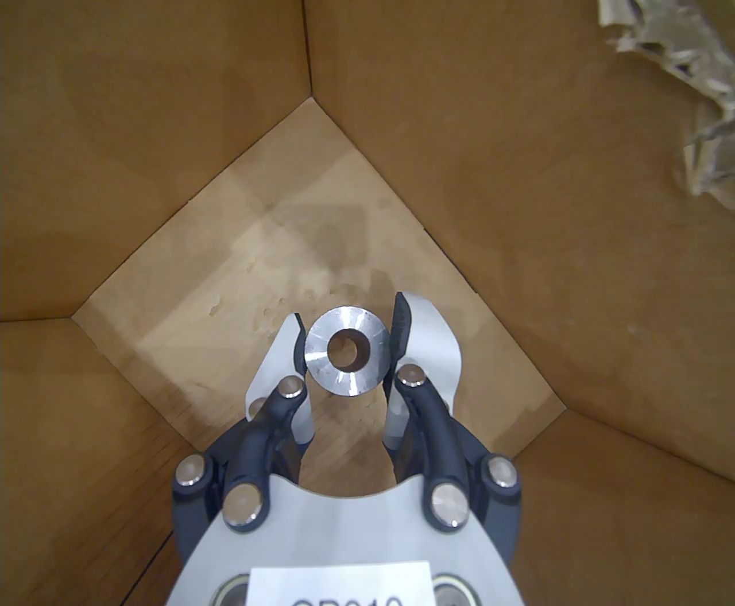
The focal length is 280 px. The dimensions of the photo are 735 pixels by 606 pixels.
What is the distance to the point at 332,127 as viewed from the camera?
18.0 cm

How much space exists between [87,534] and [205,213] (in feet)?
0.560

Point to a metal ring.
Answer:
(345, 351)

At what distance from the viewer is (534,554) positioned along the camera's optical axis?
0.156m

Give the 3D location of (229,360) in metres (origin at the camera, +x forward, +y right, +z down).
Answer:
(0.184, -0.084, 0.038)

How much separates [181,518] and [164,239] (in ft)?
0.546

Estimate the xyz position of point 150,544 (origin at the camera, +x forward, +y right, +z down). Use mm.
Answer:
(124, -97, 114)

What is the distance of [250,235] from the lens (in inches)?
7.12

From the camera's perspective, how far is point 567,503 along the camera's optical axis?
164 mm

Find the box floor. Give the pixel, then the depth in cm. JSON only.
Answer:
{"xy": [259, 240], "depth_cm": 18.2}

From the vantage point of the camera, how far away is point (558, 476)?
0.179 metres

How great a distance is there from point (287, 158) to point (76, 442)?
0.634ft

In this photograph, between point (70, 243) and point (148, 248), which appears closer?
point (70, 243)

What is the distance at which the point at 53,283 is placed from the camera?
13.8 cm

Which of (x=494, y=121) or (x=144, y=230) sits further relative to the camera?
(x=144, y=230)

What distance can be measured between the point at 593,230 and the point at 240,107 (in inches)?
6.61

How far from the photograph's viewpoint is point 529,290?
0.459 feet

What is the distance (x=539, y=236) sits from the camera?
10.8 centimetres
